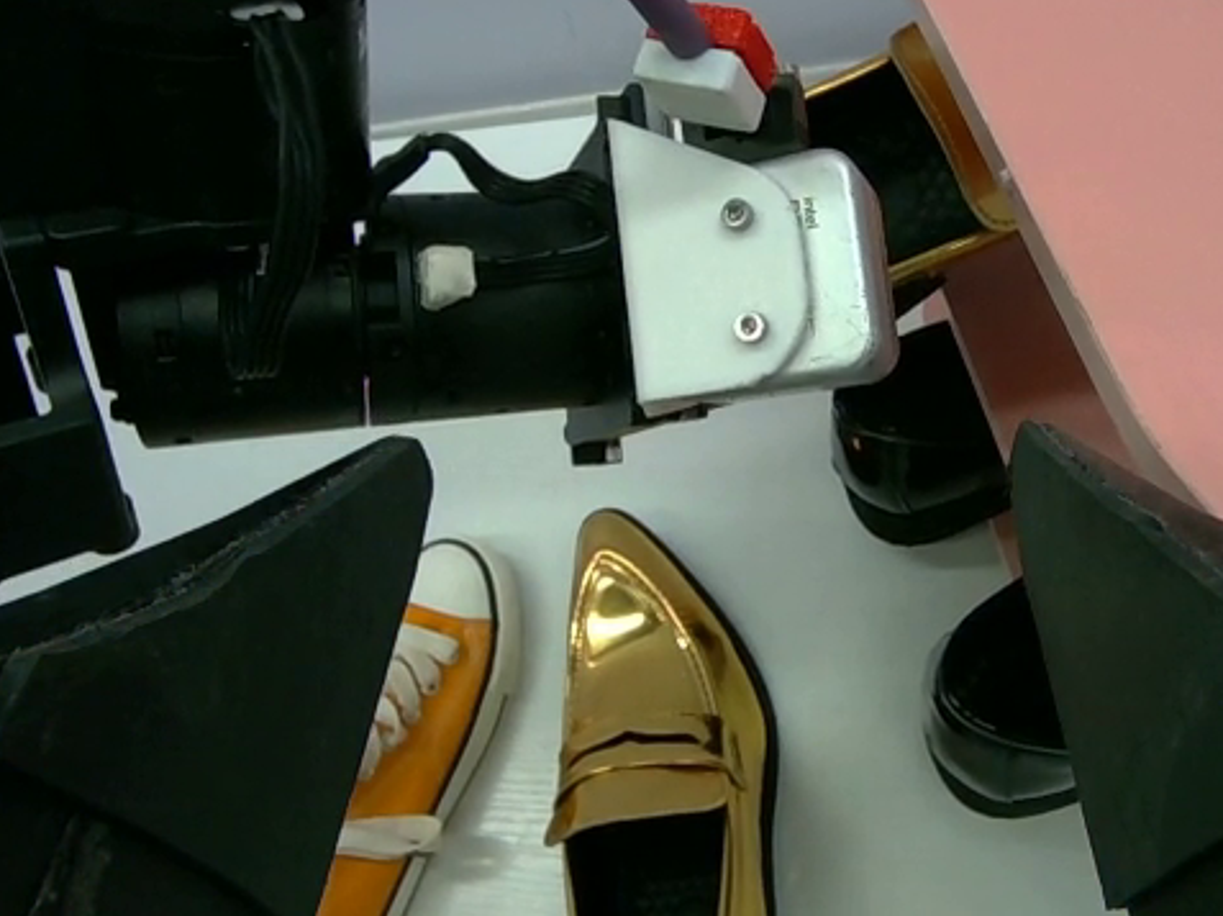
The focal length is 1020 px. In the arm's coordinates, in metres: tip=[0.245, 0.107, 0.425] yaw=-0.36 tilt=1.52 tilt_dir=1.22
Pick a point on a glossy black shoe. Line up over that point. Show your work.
Glossy black shoe: at (998, 758)
Going straight down, the gripper lands at: (960, 881)
Offset right in the picture ≈ 0.027 m
Offset up in the picture ≈ 0.026 m
Picture right, in the arm's axes = (cos(yaw), sin(yaw)) = (cos(-0.36), sin(-0.36)) = (0.936, -0.352)
Picture up, in the arm's axes = (-sin(yaw), cos(yaw)) = (0.352, 0.936)
Move = offset right × picture right + offset up × picture up = 0.027 × (0.936, -0.352) + 0.026 × (0.352, 0.936) = (0.034, 0.015) m
Goal = tip + move = (0.245, 0.107) + (0.034, 0.015) = (0.279, 0.122) m
Distance to move = √(0.034² + 0.015²) = 0.037 m
Lined up before the move (within 0.02 m)? 0.037 ≥ 0.02, so no
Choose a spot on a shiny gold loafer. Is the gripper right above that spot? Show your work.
Shiny gold loafer: at (662, 817)
Going straight down, the gripper lands at: (960, 881)
Offset right in the picture ≈ -0.115 m
Offset up in the picture ≈ 0.018 m
Picture right, in the arm's axes = (cos(yaw), sin(yaw)) = (cos(-0.36), sin(-0.36)) = (0.936, -0.352)
Picture up, in the arm's axes = (-sin(yaw), cos(yaw)) = (0.352, 0.936)
Move = offset right × picture right + offset up × picture up = -0.115 × (0.936, -0.352) + 0.018 × (0.352, 0.936) = (-0.101, 0.057) m
Goal = tip + move = (0.245, 0.107) + (-0.101, 0.057) = (0.144, 0.164) m
Distance to move = √((-0.101)² + 0.057²) = 0.116 m
Lined up (within 0.02 m)? 0.116 ≥ 0.02, so no
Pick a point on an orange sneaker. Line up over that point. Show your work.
Orange sneaker: at (452, 668)
Going straight down, the gripper lands at: (960, 881)
Offset right in the picture ≈ -0.247 m
Offset up in the picture ≈ 0.104 m
Picture right, in the arm's axes = (cos(yaw), sin(yaw)) = (cos(-0.36), sin(-0.36)) = (0.936, -0.352)
Picture up, in the arm's axes = (-sin(yaw), cos(yaw)) = (0.352, 0.936)
Move = offset right × picture right + offset up × picture up = -0.247 × (0.936, -0.352) + 0.104 × (0.352, 0.936) = (-0.195, 0.184) m
Goal = tip + move = (0.245, 0.107) + (-0.195, 0.184) = (0.050, 0.291) m
Distance to move = √((-0.195)² + 0.184²) = 0.268 m
Lined up before the move (within 0.02 m)? 0.268 ≥ 0.02, so no
